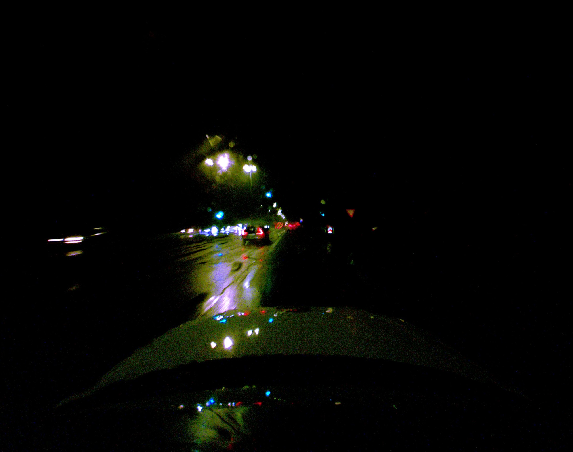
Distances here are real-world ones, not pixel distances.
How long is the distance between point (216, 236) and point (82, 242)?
10.4 metres

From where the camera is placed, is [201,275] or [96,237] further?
[96,237]

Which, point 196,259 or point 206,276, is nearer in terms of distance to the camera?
point 206,276

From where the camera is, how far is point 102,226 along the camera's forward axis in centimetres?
3764

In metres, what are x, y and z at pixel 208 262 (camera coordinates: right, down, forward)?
(-3.18, 1.46, 8.32)

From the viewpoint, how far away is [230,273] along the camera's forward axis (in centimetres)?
667

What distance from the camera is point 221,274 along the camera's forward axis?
6400 millimetres

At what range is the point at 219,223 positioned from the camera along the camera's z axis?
26.5 m

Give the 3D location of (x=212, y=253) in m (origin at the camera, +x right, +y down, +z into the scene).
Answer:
(-4.02, 1.45, 10.99)

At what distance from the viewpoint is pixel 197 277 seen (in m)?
6.10

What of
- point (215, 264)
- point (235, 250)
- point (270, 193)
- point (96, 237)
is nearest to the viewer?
point (215, 264)

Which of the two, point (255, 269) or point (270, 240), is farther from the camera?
point (270, 240)

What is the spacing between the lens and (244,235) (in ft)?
51.7

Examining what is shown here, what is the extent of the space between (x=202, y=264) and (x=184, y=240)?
11.9 metres

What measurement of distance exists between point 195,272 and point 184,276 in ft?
1.38

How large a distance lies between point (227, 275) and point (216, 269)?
1018 millimetres

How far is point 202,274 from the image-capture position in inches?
256

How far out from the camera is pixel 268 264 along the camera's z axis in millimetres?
7749

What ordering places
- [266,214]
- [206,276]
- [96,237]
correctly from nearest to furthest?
[206,276] < [266,214] < [96,237]

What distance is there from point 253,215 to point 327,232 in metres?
29.8

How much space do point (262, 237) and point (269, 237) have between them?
243 cm

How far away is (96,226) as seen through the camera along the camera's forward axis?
31.9 m

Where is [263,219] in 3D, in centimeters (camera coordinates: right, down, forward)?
(-112, -21, 894)
